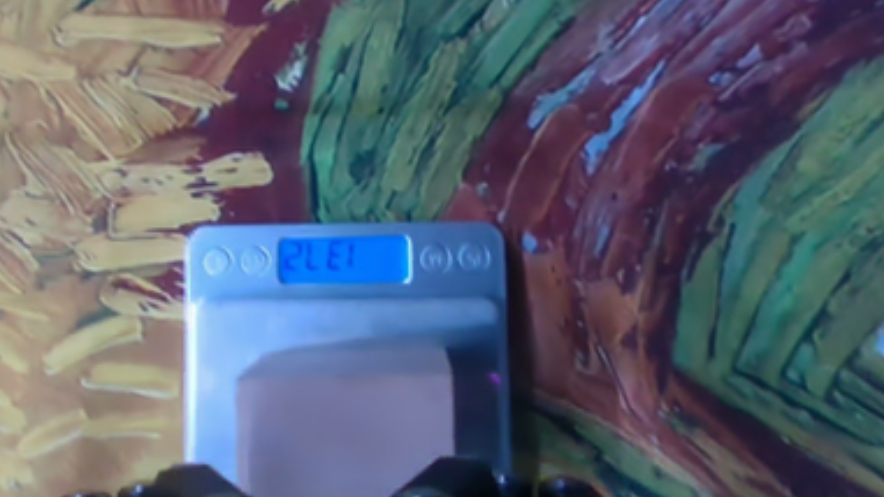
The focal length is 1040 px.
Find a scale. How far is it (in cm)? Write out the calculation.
Pixel: (346, 344)
Edge pixels: (186, 371), (506, 367)
Span in pixels = √((506 − 186)² + (371 − 367)²) = 320 px
True span ≈ 10.2 cm
Depth = focal length × true span / span in pixels = 1040 × 10.2 / 320 = 33.1 cm
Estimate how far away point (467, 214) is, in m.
0.347
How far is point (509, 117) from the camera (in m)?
0.347
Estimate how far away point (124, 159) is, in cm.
35.5
